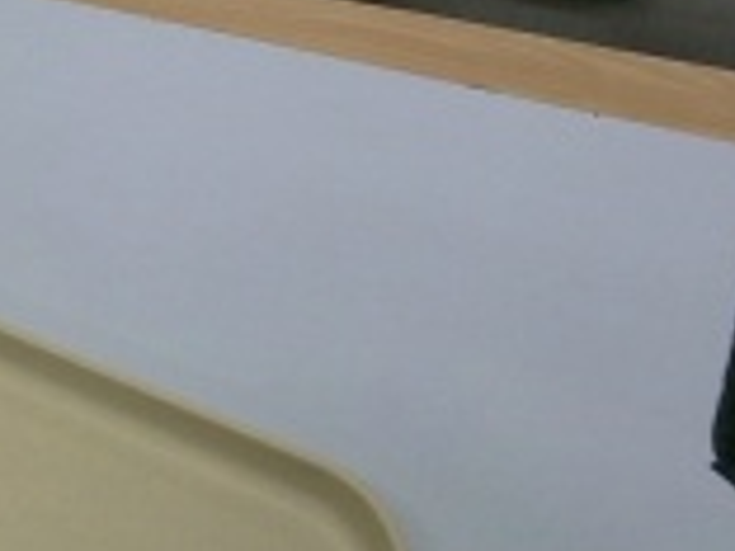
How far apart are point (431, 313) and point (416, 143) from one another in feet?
0.308

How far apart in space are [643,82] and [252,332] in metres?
0.227

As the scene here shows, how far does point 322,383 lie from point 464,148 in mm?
132

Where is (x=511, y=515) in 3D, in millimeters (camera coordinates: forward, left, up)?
(270, -33, -58)

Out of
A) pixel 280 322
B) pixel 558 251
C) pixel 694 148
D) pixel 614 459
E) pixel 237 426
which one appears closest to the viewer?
pixel 237 426

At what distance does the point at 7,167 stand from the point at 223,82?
0.335 ft

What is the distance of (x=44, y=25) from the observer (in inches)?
17.83

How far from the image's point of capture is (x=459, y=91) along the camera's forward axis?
1.398ft

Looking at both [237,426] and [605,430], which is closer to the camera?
[237,426]

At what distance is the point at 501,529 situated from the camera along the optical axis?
26.8cm

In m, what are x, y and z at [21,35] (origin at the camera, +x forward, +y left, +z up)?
(0.447, 0.158, 0.111)

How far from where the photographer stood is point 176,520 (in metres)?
0.255

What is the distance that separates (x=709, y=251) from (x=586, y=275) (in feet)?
0.137

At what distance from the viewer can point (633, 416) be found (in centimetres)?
30.0

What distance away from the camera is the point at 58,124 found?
0.391 meters

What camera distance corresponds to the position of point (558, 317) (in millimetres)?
328

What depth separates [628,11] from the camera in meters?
1.732

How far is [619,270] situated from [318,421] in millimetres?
116

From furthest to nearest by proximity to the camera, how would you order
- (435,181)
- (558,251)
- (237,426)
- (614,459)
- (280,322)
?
(435,181)
(558,251)
(280,322)
(614,459)
(237,426)

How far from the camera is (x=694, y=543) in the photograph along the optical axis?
0.270 meters

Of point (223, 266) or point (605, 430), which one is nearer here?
point (605, 430)

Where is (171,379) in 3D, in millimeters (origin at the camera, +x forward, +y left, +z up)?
(293, 56, -30)

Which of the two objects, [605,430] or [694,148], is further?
[694,148]
